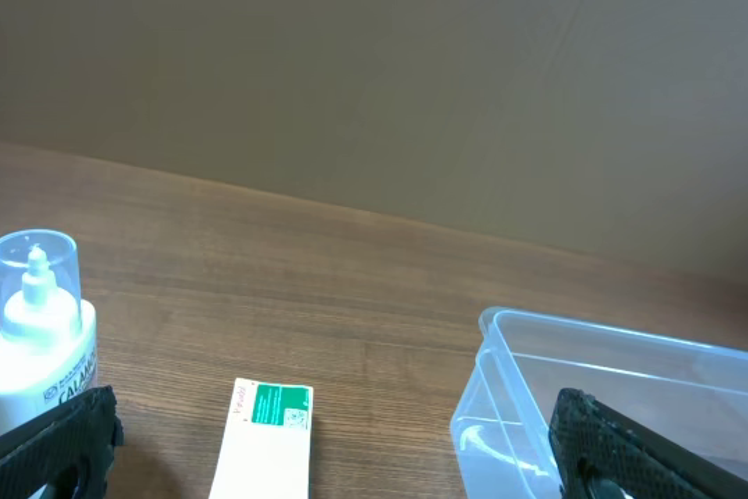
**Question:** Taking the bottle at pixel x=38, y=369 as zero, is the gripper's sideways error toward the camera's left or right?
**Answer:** Right

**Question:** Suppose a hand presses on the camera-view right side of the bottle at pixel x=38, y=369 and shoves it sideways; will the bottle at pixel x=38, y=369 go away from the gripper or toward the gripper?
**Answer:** Away from the gripper

